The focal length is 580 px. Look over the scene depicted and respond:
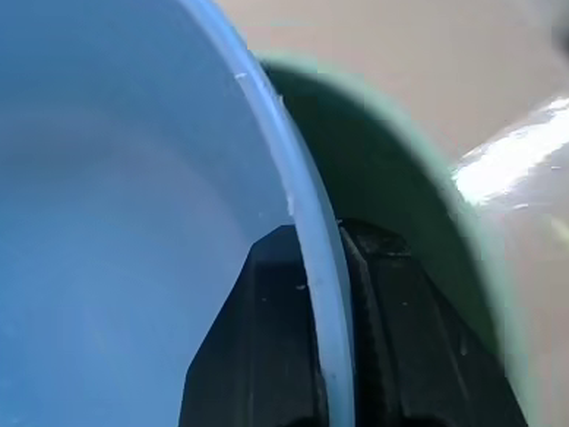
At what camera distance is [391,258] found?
0.075 m

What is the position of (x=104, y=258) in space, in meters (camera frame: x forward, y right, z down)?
(0.124, -0.039, 0.010)

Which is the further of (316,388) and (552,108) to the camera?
(552,108)

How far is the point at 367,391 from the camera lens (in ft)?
0.212

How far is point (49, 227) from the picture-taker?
0.129 meters

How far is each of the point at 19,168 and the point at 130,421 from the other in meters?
0.062

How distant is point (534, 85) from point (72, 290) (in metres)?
0.151

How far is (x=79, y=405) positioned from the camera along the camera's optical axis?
0.414 feet

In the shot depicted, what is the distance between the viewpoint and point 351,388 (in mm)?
63

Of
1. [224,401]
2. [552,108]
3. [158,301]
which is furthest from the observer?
[552,108]

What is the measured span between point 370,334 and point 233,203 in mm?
48

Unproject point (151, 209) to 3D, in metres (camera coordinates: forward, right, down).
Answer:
(0.117, -0.027, -0.001)

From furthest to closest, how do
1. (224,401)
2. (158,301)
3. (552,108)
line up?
(552,108) → (158,301) → (224,401)

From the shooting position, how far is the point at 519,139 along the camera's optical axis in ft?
0.592

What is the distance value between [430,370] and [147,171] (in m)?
0.074

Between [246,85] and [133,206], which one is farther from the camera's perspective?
[133,206]

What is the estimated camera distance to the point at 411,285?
2.79 inches

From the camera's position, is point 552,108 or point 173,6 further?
point 552,108

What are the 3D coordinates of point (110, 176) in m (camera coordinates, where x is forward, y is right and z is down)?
(0.120, -0.036, -0.008)

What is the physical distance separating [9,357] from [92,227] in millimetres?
39

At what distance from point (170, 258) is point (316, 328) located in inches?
2.33

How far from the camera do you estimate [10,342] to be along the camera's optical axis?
13.4 centimetres

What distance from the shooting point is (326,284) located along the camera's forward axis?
6.4cm
